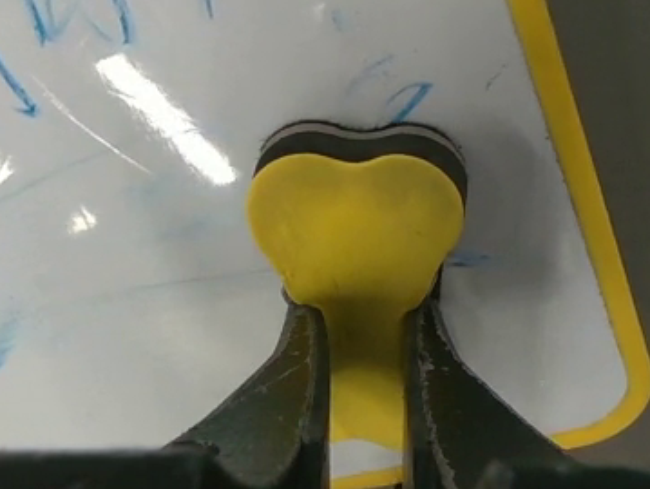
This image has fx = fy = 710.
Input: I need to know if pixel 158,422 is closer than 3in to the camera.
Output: no
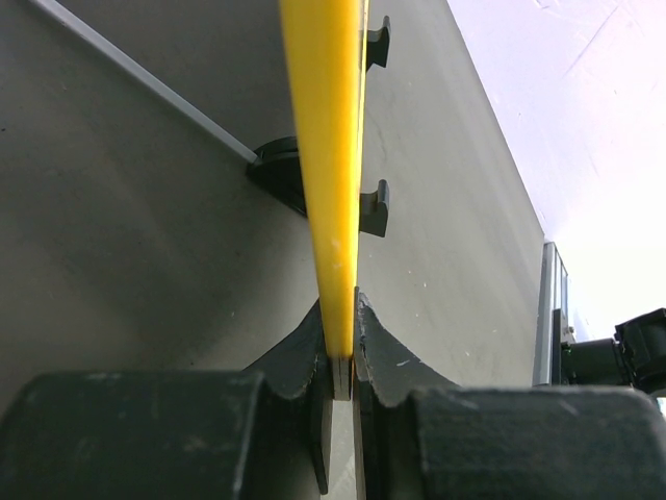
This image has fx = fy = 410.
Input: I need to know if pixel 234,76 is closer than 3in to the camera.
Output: no
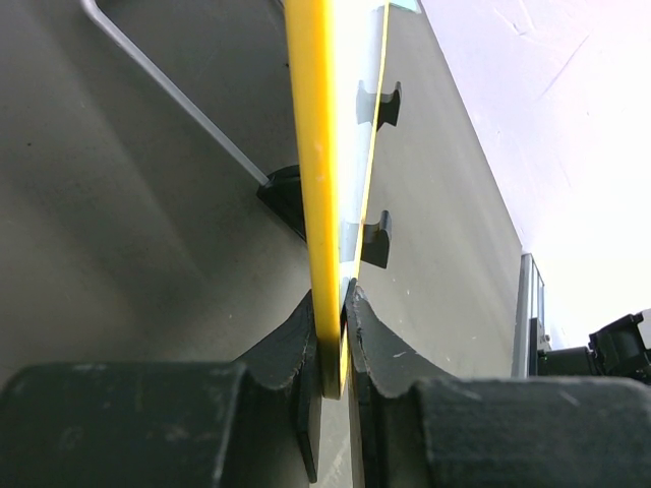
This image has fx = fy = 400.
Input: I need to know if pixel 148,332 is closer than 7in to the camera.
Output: yes
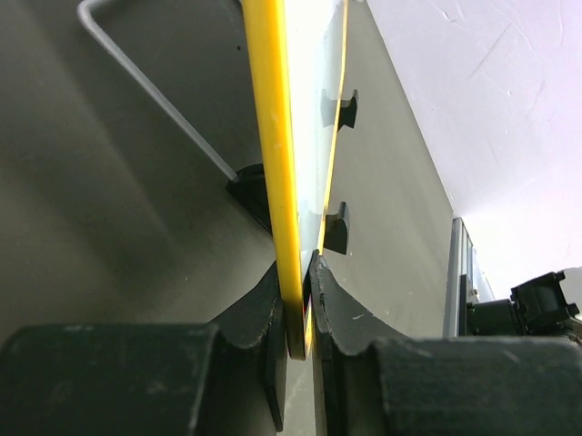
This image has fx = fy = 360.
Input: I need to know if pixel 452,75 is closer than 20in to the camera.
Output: no
